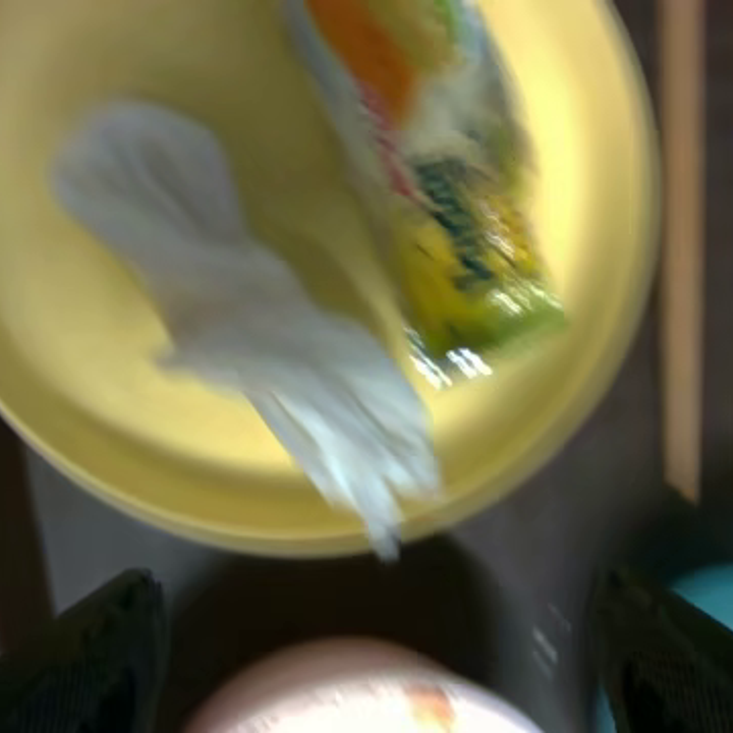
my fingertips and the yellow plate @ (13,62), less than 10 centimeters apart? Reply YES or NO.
NO

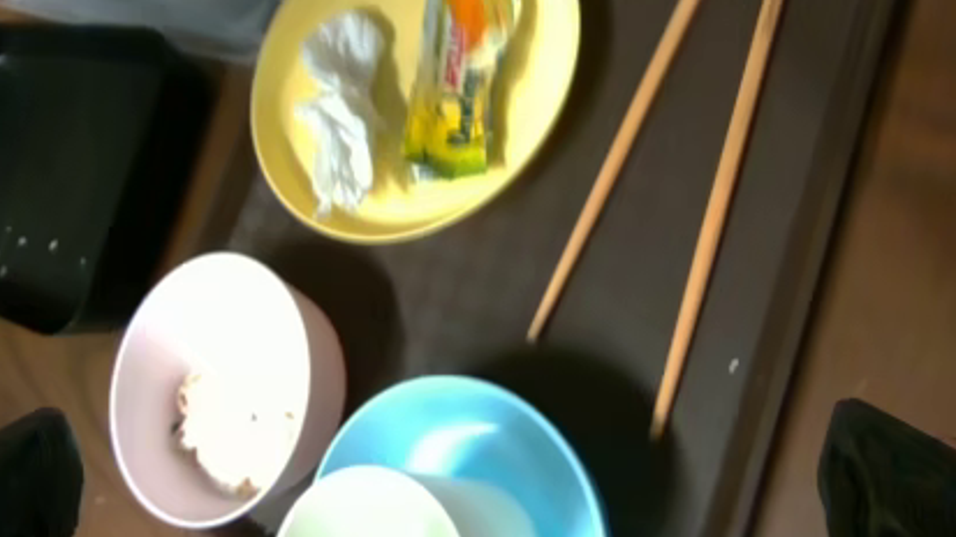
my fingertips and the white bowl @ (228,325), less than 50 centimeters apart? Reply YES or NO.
YES

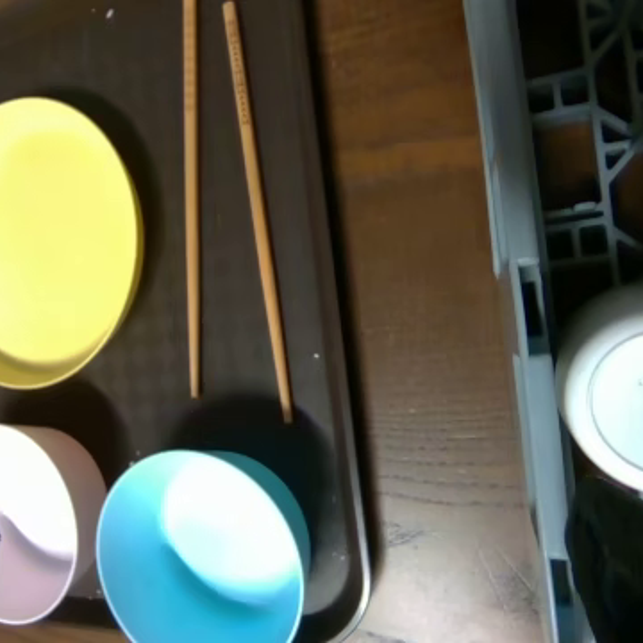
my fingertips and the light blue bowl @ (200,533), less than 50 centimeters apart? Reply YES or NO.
YES

